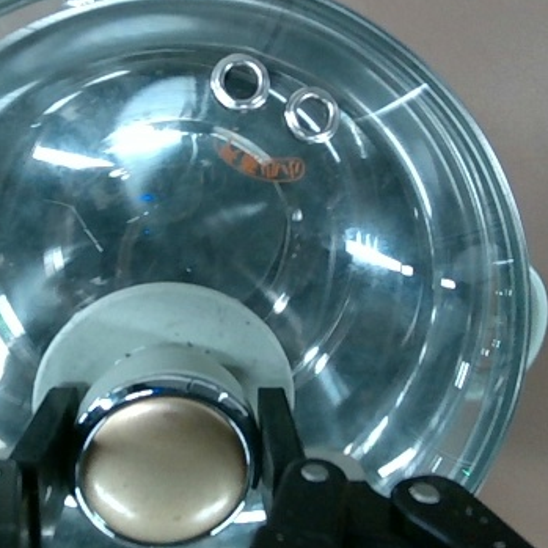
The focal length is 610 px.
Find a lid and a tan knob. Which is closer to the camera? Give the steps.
Lid: pixel (96, 129), depth ≈ 22.0 cm
Tan knob: pixel (162, 474), depth ≈ 13.9 cm
Compare the depths: 13.9 < 22.0
Closer to the camera: tan knob
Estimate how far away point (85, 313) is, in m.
0.173
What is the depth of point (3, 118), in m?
0.211
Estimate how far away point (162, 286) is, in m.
0.176
